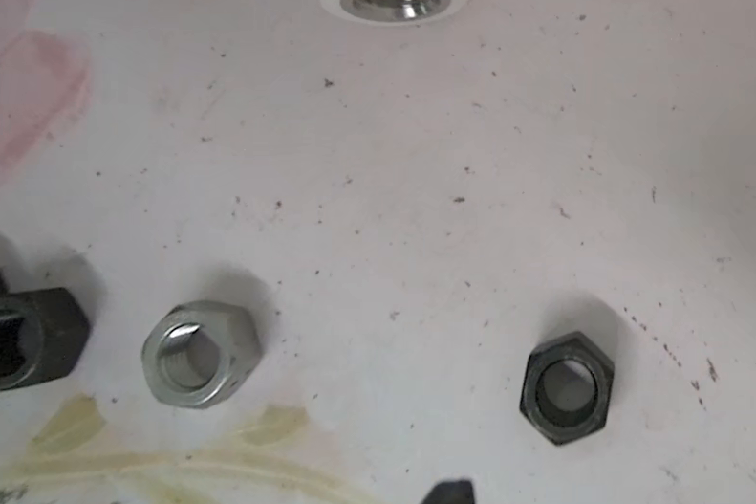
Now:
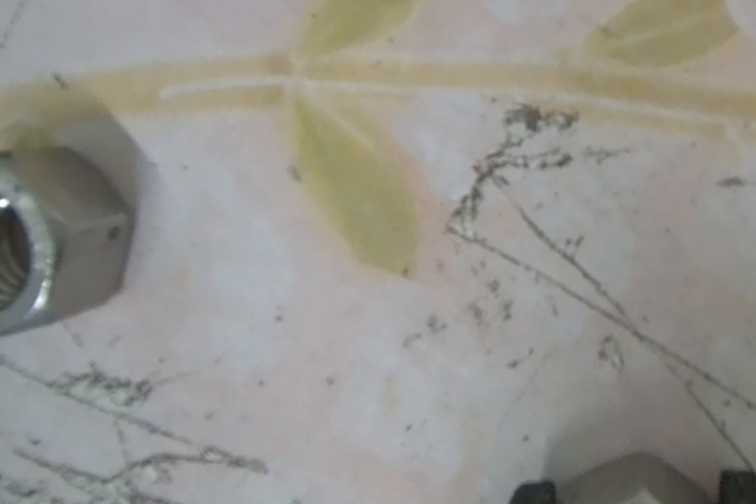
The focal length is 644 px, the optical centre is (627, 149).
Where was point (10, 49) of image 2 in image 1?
out of view
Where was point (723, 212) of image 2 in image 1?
out of view
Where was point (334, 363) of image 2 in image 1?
out of view
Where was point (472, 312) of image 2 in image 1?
out of view
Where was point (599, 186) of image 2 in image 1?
out of view
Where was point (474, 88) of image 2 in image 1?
out of view
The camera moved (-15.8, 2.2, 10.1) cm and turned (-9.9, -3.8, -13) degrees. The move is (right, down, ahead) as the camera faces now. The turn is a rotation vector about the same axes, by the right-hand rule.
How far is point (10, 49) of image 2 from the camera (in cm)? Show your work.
In image 1: out of view, so can't triangulate
Estimated depth ≈ 10.0 cm
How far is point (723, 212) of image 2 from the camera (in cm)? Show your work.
In image 1: out of view, so can't triangulate
Estimated depth ≈ 9.6 cm
